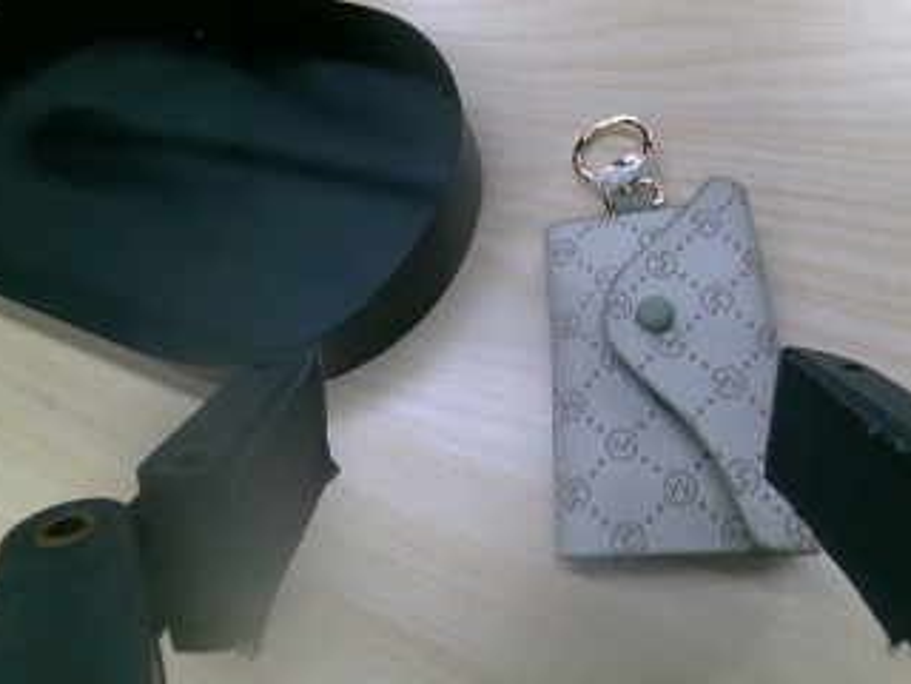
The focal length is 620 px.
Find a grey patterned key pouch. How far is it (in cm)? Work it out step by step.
Location: (661, 317)
Edge pixels: (553, 340), (774, 333)
Size in the image = √((774 − 553)² + (340 − 333)²) = 221 px
Real size ≈ 6.0 cm
Depth = focal length × real size ÷ size in the image = 620 × 6.0 ÷ 221 = 16.8 cm
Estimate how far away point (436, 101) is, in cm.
24.2
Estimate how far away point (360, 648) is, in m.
0.181
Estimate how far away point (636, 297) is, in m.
0.172
